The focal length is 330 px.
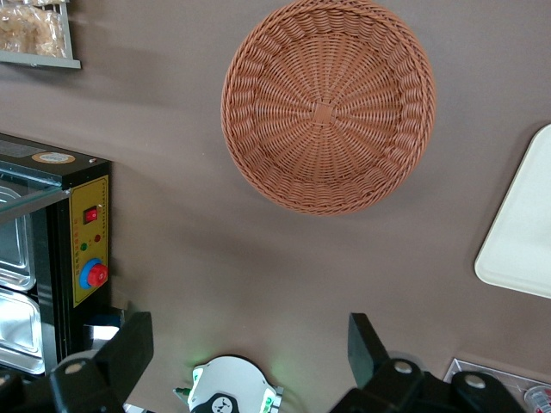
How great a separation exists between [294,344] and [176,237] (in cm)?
32.0

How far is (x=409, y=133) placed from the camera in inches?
18.32

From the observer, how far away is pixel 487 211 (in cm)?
51.7

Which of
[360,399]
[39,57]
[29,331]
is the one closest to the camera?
[360,399]

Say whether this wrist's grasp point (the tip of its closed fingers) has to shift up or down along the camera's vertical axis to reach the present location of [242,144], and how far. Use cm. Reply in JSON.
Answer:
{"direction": "up", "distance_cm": 15.4}

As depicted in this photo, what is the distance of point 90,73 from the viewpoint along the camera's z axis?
0.555m

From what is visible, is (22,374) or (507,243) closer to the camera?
(507,243)

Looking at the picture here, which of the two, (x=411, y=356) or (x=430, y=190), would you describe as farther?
(x=411, y=356)

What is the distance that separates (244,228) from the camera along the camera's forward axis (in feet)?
1.980

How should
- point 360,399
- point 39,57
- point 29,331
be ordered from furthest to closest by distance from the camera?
1. point 29,331
2. point 39,57
3. point 360,399

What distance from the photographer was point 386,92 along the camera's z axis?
0.477 meters

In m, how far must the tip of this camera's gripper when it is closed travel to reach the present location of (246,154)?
0.381

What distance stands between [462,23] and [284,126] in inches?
10.79

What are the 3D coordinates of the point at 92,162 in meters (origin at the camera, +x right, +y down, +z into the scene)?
(-0.319, -0.084, 0.572)

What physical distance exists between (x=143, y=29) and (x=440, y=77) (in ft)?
1.476

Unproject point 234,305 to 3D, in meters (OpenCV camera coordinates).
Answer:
(-0.087, 0.190, 0.667)

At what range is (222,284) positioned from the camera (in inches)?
25.77

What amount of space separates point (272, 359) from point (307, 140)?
46.0 cm

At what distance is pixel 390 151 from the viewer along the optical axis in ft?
1.625

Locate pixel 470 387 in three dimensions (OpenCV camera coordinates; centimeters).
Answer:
(5.4, 4.9, 9.2)

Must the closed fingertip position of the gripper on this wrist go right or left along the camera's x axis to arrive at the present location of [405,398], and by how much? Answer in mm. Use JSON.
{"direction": "right", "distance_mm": 47}

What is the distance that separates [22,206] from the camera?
0.431 metres

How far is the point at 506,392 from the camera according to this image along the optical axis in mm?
93

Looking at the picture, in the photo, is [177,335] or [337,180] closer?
[337,180]

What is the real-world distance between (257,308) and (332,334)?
0.154 metres

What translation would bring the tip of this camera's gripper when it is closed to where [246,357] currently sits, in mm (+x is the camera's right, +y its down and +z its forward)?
(-55, 261, 549)

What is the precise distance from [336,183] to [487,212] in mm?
239
